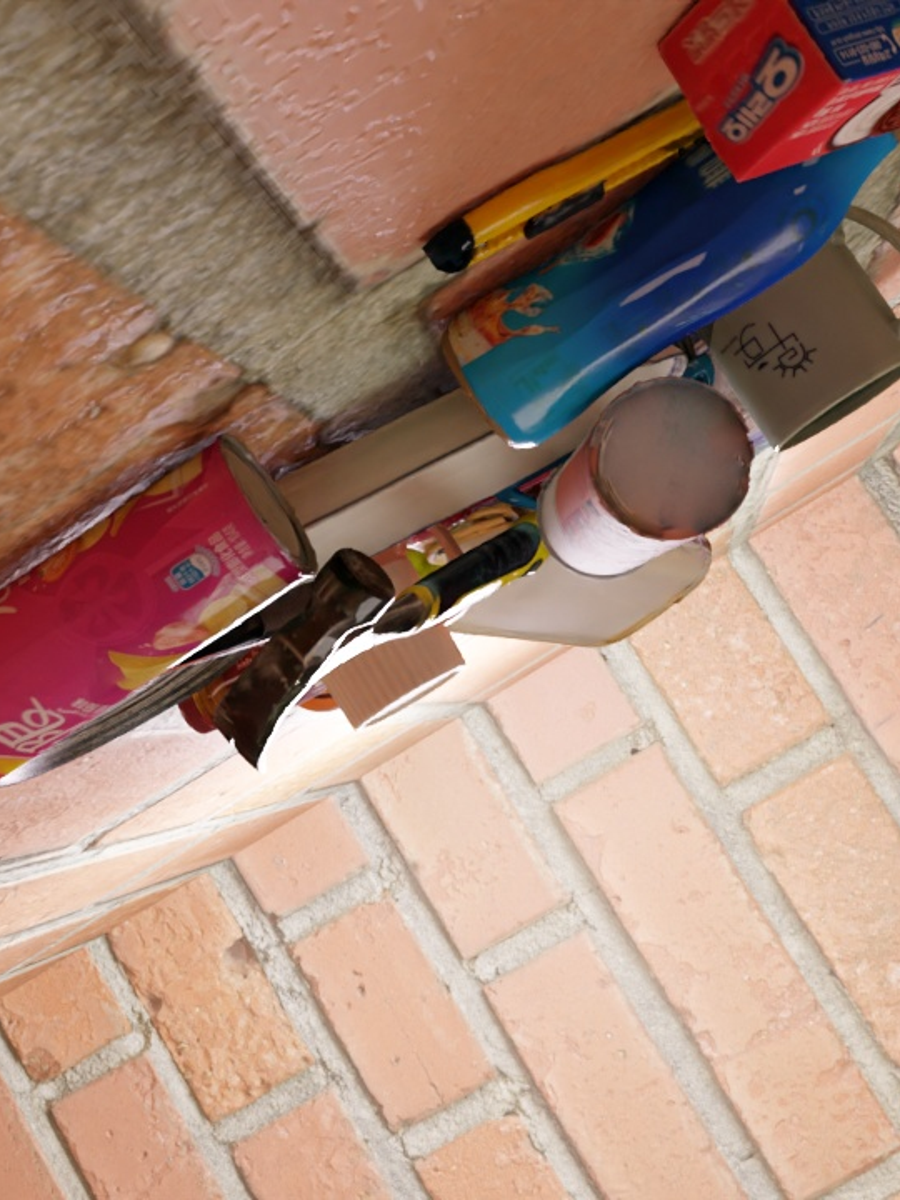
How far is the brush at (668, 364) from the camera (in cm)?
86.1
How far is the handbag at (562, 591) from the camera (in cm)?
97.1
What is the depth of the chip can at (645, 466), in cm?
72.8
